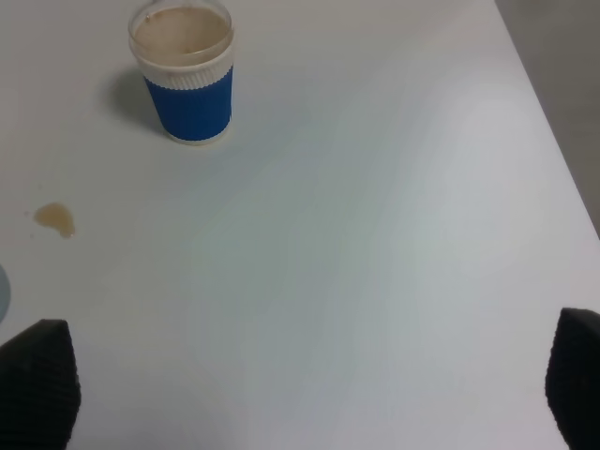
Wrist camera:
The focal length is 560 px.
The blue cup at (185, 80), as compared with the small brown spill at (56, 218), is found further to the right in the image.
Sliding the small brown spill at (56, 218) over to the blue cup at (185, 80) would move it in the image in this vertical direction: up.
